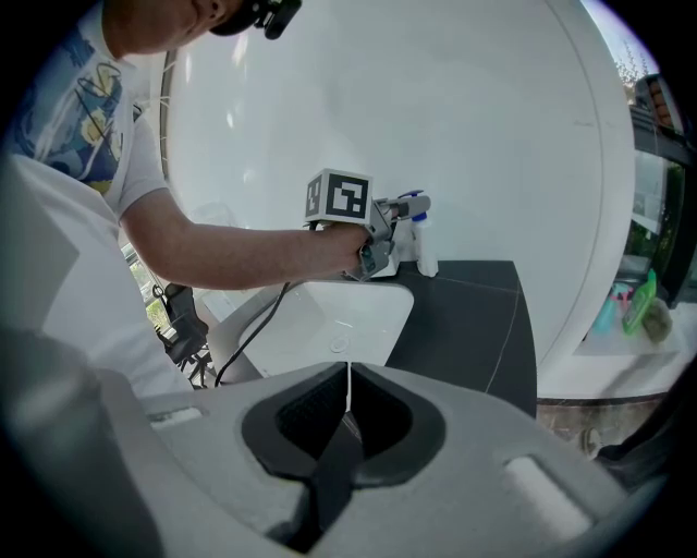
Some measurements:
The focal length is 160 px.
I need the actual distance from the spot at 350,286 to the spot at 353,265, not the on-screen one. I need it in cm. 20.0 centimetres.
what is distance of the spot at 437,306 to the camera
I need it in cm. 26.4 centimetres.
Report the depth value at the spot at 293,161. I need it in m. 0.427 metres.
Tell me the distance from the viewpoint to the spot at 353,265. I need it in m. 0.256 metres.
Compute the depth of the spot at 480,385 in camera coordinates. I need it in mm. 136 millimetres.
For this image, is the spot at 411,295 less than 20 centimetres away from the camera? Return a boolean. False
